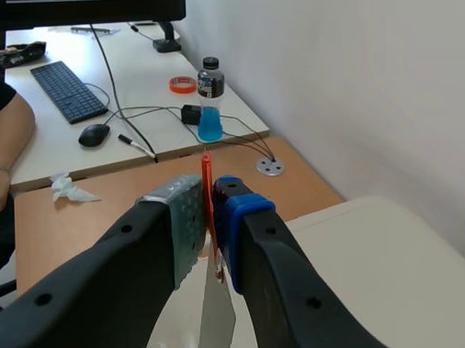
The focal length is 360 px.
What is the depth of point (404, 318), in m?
0.397
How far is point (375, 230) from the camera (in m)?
0.495
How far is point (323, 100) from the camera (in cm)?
84.3
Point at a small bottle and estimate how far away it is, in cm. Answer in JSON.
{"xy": [211, 79], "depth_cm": 88.8}
